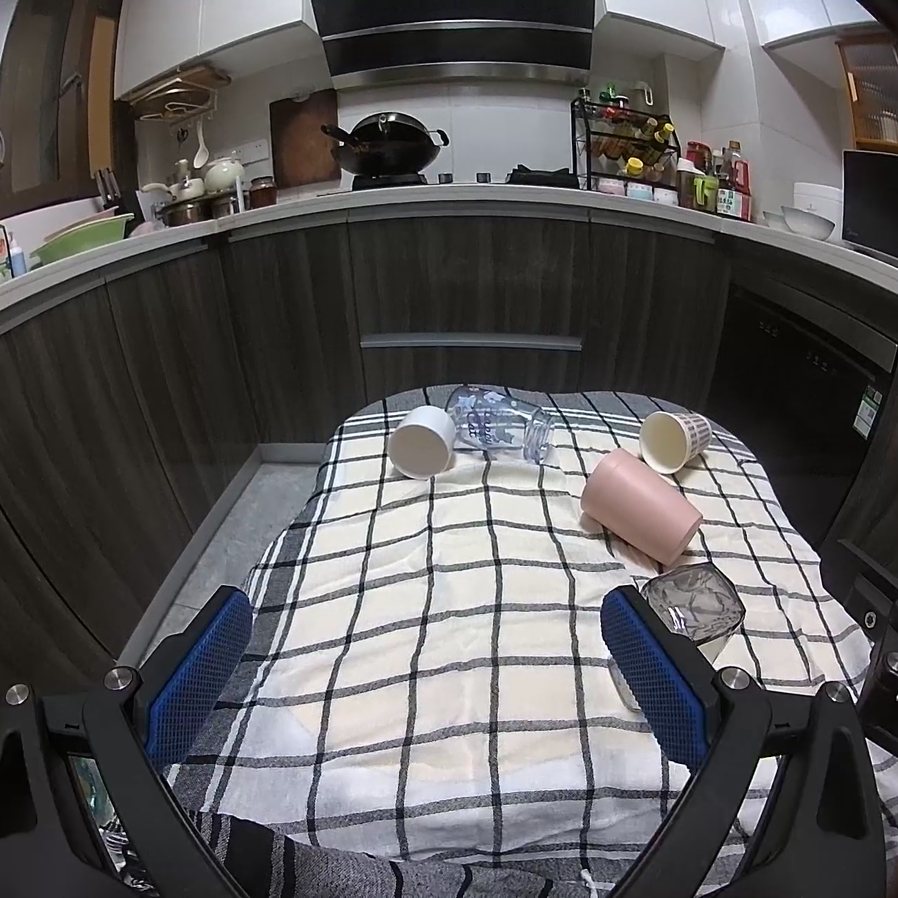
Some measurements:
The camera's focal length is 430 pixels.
If a sheet slid horizontally across the camera's lens and covered the pink cup @ (624,494) before the white cup @ (421,444), which side did it come in from, left or right?
=> right
Suppose someone rolled the white cup @ (421,444) directly at the pink cup @ (624,494). Would it head toward the right or left of the photo?
=> right
